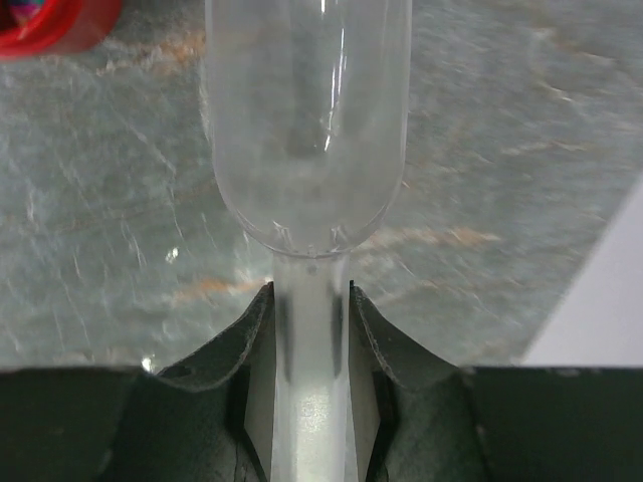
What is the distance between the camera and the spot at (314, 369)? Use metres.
roughly 0.130 m
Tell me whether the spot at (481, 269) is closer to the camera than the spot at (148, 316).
no
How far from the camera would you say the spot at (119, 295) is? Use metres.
roughly 0.170 m
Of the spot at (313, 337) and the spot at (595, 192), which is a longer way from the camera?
the spot at (595, 192)
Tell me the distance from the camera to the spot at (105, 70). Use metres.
roughly 0.134 m
